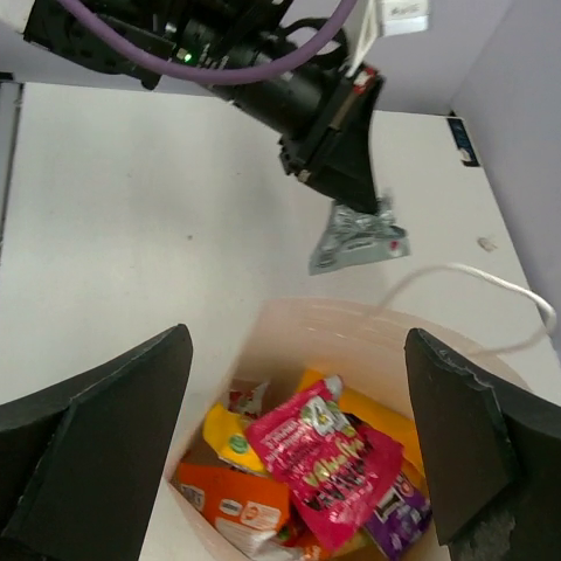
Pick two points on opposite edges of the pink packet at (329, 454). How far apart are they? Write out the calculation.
Physical size ≈ 9.6 cm
Edge pixels: (288, 401), (373, 510)
Size in the image = √((373 − 288)² + (510 − 401)²) = 138 px
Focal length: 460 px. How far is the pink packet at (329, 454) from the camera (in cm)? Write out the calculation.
Distance = focal length × physical size ÷ size in the image = 460 × 9.6 ÷ 138 = 32.0 cm
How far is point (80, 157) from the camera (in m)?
0.590
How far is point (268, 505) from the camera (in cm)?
30.9
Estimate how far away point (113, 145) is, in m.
0.611
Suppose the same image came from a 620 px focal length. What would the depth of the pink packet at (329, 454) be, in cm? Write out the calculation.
Distance = focal length × physical size ÷ size in the image = 620 × 9.6 ÷ 138 = 43.1 cm
